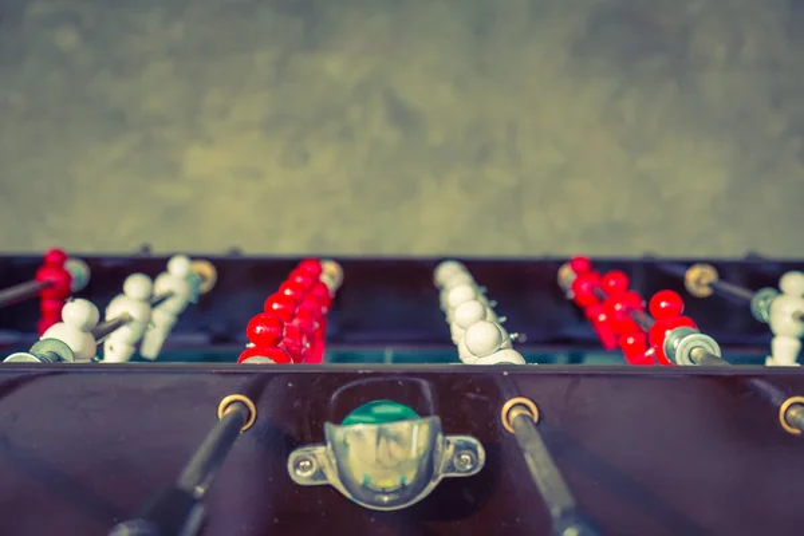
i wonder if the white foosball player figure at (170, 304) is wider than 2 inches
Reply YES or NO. NO
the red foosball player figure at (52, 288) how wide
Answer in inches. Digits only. 1.3
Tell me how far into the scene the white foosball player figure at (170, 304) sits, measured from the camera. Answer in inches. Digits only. 39.1
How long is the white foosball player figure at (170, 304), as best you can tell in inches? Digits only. 4.1
